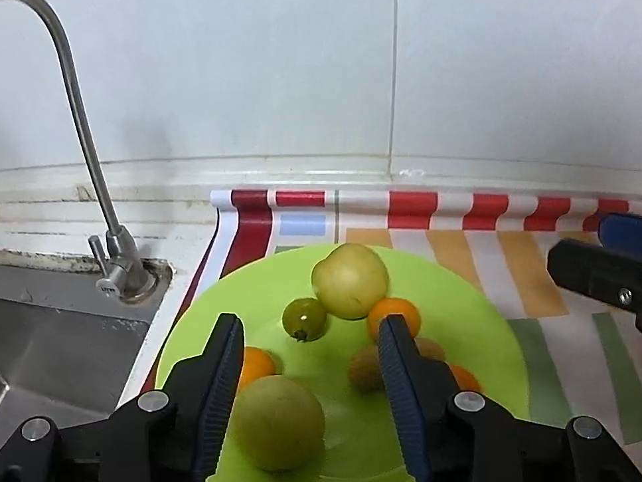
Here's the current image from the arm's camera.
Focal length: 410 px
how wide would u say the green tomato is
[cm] 2.9
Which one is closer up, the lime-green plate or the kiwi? kiwi
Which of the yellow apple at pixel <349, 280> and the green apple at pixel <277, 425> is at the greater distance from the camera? yellow apple
